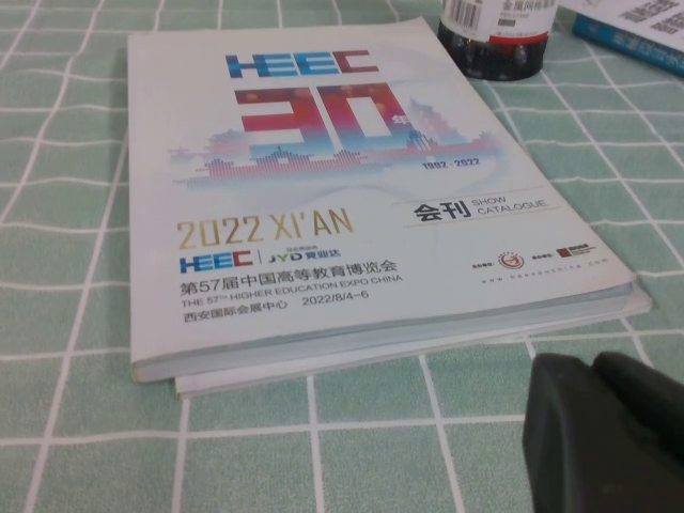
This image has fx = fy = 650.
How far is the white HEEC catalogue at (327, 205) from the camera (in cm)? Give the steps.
True size ≈ 22.0 cm
Endpoints: (129, 216), (559, 193)
Size in the image = √((559 − 129)² + (216 − 193)²) = 431 px
Depth = focal length × true size ÷ size in the image = 650 × 22.0 ÷ 431 = 33.2 cm
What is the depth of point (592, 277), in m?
0.297
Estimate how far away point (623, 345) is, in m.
0.289
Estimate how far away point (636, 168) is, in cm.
39.6
